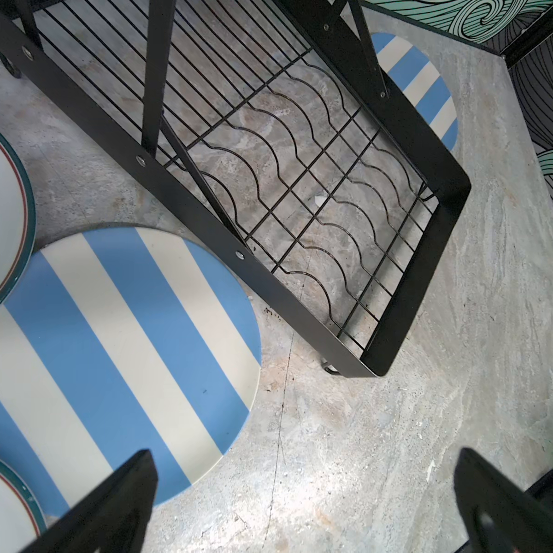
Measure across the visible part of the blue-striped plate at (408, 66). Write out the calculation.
Actual size ≈ 18.7 cm
Opposite edges: (380, 33), (458, 128)
Apparent size = √((458 − 380)² + (128 − 33)²) = 123 px
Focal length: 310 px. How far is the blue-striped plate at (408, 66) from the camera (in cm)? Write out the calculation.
Distance from the camera = focal length × actual size ÷ apparent size = 310 × 18.7 ÷ 123 = 47.1 cm
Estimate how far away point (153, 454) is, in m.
0.237
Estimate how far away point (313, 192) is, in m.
0.349
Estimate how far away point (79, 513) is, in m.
0.067
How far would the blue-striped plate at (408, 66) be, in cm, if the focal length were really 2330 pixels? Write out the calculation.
Distance from the camera = focal length × actual size ÷ apparent size = 2330 × 18.7 ÷ 123 = 354.2 cm
